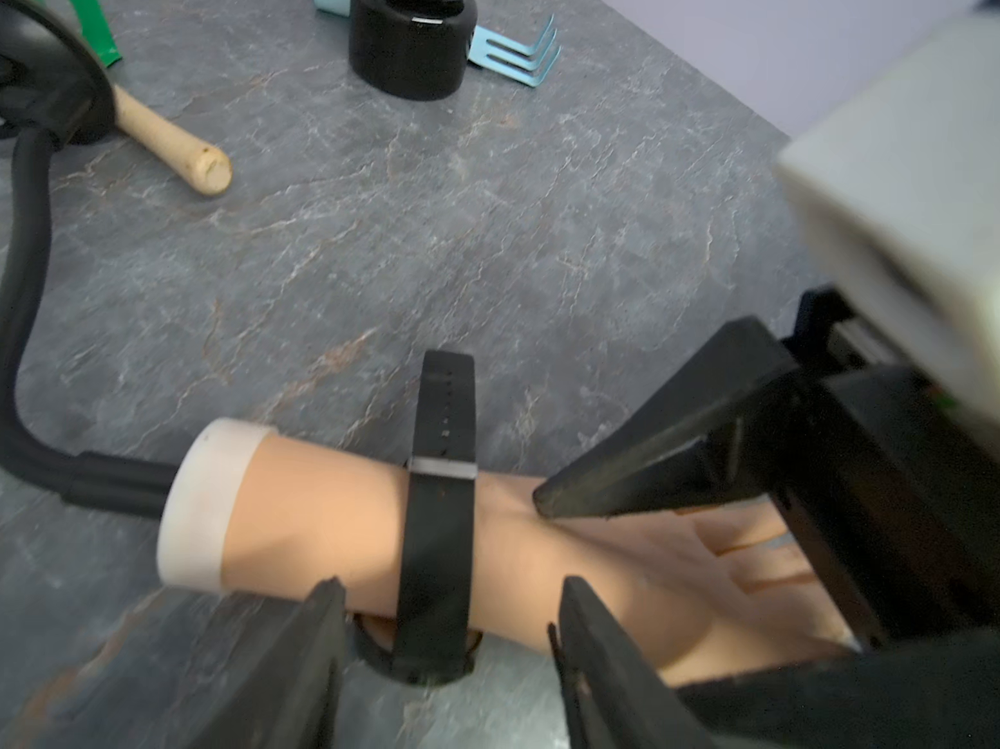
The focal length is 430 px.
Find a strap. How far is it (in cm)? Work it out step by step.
Position in the image: (443, 511)
Opposite edges: (405, 515), (473, 521)
Span in pixels = √((473 - 405)² + (521 - 515)²) = 68 px
Physical span ≈ 1.9 cm
Distance = focal length · physical span / span in pixels = 430 · 1.9 / 68 = 12.0 cm
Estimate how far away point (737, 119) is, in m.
0.445
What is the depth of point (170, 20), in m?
0.308
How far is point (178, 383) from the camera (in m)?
0.180
